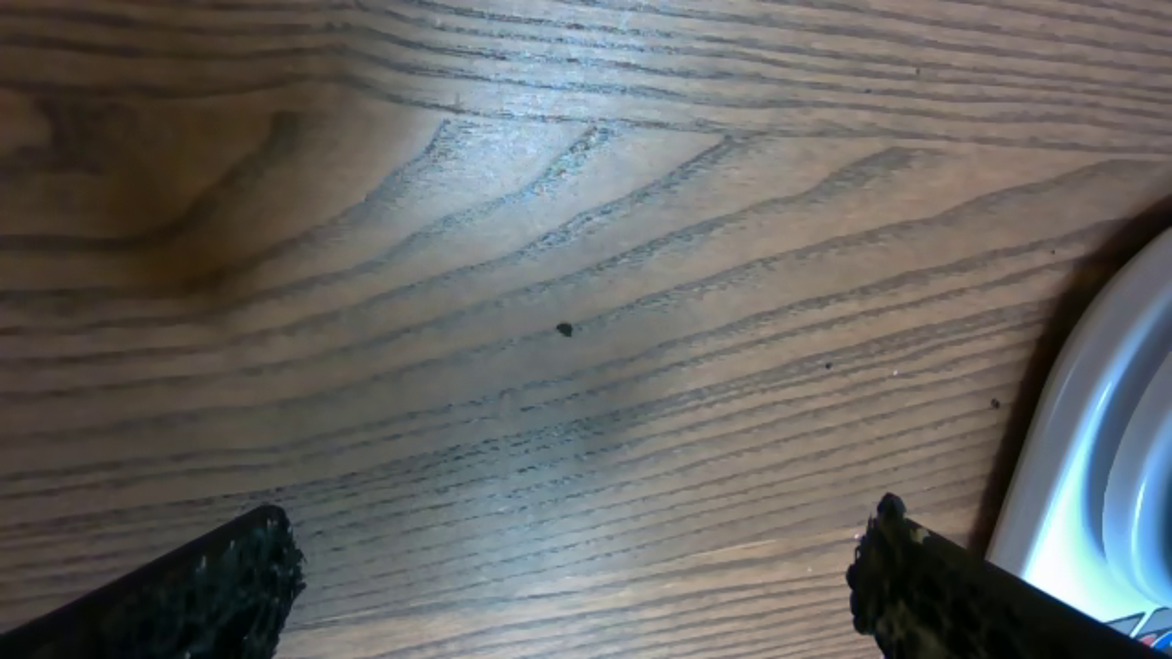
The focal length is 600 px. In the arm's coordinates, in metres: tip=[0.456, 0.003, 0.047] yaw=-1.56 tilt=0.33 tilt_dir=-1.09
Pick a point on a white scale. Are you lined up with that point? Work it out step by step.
White scale: pixel (1085, 524)
Where the gripper would land: (519, 403)
Gap right in the picture ~ 0.189 m
Gap up in the picture ~ -0.060 m
Picture right, in the arm's axes = (cos(yaw), sin(yaw)) = (cos(-1.56), sin(-1.56)) = (0.011, -1.000)
Picture up, in the arm's axes = (-sin(yaw), cos(yaw)) = (1.000, 0.011)
Move = gap right * picture right + gap up * picture up = 0.189 * (0.011, -1.000) + (-0.060) * (1.000, 0.011) = (-0.058, -0.190) m
Goal = tip + move = (0.456, 0.003) + (-0.058, -0.190) = (0.398, -0.187) m
Distance to move = sqrt((-0.058)**2 + (-0.190)**2) = 0.199 m
Lined up (within 0.02 m)? 0.199 >= 0.02, so no
